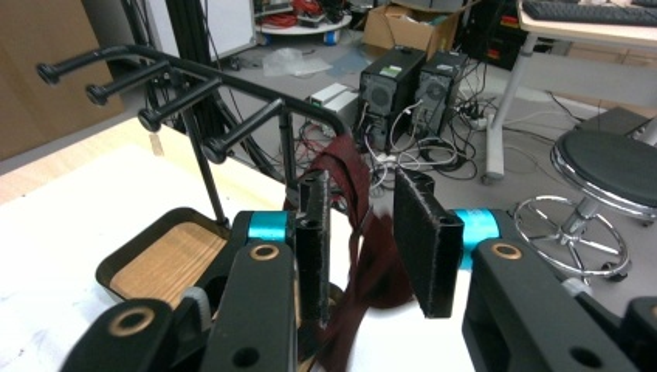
Operator: does the camera sit more than 200 centimeters from the point at (609, 227)
True or false?
Robot: false
Operator: Which of the point at (72, 223) or the point at (214, 354) is the shorter distance from the camera?
Robot: the point at (214, 354)
Operator: Depth check: which is nearer the camera, the point at (55, 137) or the point at (344, 78)?
Robot: the point at (55, 137)
